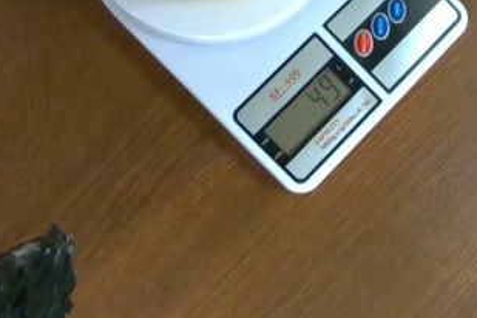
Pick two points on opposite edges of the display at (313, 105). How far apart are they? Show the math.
Actual span ≈ 5.2 cm
Opposite edges: (276, 143), (340, 79)
Span in the image = sqrt((340 - 276)^2 + (143 - 79)^2) = 91 px
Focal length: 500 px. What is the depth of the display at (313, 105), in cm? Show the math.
Distance = focal length * actual span / span in the image = 500 * 5.2 / 91 = 28.6 cm
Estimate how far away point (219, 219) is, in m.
0.289
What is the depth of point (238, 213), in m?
0.291
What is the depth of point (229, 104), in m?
0.279
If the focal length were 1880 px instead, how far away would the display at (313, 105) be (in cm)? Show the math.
Distance = focal length * actual span / span in the image = 1880 * 5.2 / 91 = 107.4 cm
